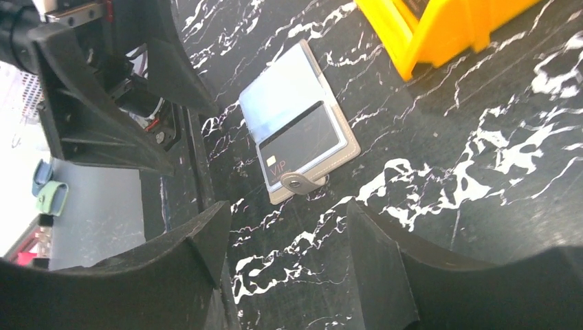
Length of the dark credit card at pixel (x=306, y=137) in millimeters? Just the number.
84
